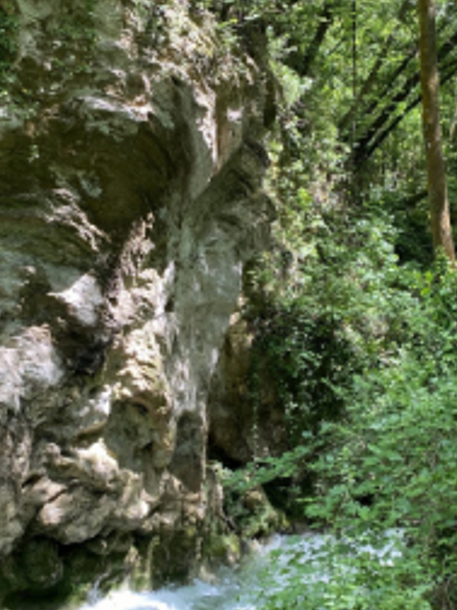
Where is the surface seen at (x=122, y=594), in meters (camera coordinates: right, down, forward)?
(-1.15, 3.12, 8.76)

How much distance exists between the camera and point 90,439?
8.27m

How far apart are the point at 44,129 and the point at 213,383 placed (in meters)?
4.85

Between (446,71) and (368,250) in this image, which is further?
(446,71)

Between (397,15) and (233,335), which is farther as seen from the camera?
(397,15)

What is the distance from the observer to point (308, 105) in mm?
14662

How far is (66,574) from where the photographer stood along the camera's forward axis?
26.7 ft

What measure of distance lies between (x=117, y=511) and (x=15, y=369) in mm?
2022

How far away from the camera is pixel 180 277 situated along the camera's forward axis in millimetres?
10137

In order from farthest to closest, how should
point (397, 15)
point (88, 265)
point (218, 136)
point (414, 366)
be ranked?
point (397, 15) → point (218, 136) → point (88, 265) → point (414, 366)

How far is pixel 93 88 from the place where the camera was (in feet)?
27.2

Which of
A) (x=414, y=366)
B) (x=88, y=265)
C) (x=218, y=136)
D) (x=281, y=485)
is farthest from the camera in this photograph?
(x=281, y=485)

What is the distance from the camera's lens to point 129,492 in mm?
8704

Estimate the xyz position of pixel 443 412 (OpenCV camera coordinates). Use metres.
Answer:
(1.23, 0.63, 4.90)

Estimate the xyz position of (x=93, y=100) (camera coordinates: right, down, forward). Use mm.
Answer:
(-1352, -2008, 8256)

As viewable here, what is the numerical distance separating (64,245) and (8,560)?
3.08 metres

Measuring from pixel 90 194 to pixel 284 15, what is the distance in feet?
17.0

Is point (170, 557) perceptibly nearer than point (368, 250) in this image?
Yes

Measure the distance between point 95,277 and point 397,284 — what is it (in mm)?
5788

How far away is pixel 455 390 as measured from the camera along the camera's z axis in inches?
195

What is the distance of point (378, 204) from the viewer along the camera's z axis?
1515 centimetres

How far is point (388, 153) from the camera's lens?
62.9 feet

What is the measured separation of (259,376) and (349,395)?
5426 millimetres
